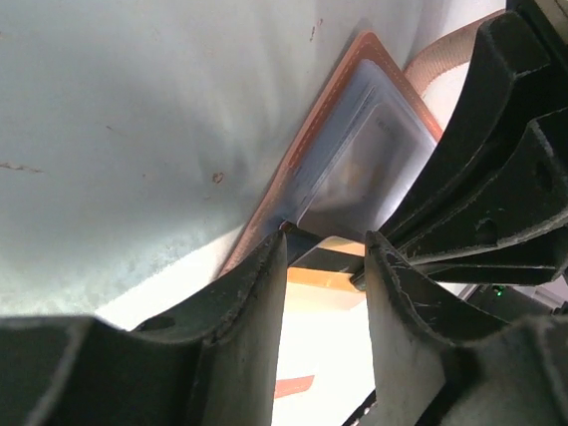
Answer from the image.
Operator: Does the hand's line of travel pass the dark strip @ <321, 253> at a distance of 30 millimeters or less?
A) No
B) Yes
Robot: B
